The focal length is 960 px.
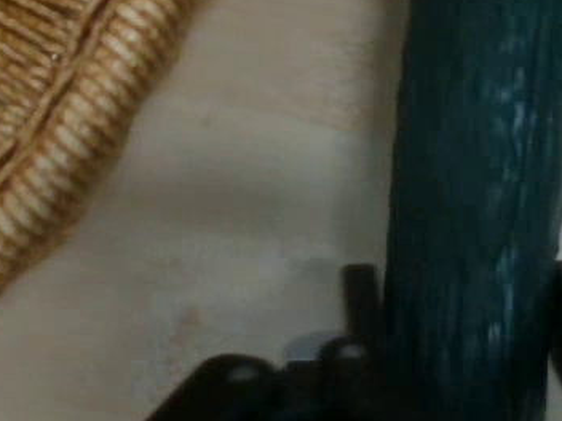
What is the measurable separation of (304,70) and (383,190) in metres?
0.034

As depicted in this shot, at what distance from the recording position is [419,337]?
0.567 feet

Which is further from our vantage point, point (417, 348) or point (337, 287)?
point (337, 287)

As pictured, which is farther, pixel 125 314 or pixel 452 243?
pixel 125 314

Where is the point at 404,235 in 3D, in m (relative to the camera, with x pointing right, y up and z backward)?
(0.023, -0.005, -0.175)

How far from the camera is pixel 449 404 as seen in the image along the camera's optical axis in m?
0.171

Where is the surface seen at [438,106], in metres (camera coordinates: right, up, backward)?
(0.028, 0.019, -0.172)

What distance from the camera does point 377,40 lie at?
222 millimetres

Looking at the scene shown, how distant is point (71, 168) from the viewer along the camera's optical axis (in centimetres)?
17.1

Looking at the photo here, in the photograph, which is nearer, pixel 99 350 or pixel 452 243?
pixel 452 243

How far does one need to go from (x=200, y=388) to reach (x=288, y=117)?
97 millimetres

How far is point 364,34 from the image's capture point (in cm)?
22.3

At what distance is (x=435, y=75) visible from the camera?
0.173 metres

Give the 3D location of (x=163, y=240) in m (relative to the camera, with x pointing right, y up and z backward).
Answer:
(-0.027, -0.007, -0.226)

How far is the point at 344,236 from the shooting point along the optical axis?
218 millimetres

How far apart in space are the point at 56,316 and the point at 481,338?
10.5cm

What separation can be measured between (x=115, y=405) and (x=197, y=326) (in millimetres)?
26

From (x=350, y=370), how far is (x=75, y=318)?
0.346ft

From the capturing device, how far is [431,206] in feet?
0.564

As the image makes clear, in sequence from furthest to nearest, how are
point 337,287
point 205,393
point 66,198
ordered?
1. point 337,287
2. point 66,198
3. point 205,393

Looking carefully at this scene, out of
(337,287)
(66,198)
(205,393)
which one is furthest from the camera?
(337,287)

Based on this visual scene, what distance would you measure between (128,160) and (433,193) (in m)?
0.086

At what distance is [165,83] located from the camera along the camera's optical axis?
0.230 metres
